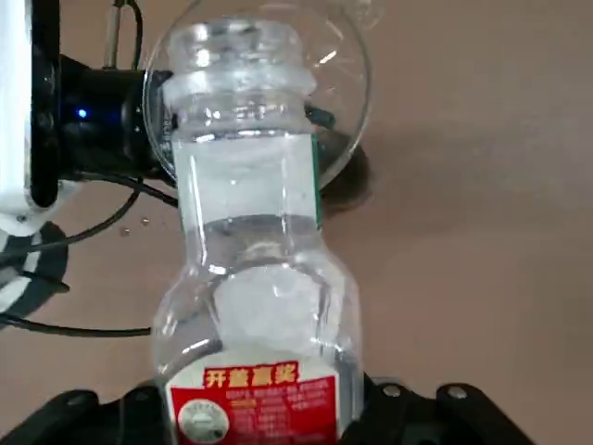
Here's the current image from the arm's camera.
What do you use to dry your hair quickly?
A hair dryer
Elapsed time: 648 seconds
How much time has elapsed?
648 seconds
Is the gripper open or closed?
It looks partly open, with its jaws on either side of the bottle.
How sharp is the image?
Somewhat soft and grainy
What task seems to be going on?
The gripper seems to be holding or moving a clear bottle.
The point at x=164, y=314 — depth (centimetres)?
about 11.1 cm
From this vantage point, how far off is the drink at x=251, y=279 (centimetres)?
about 10.5 cm
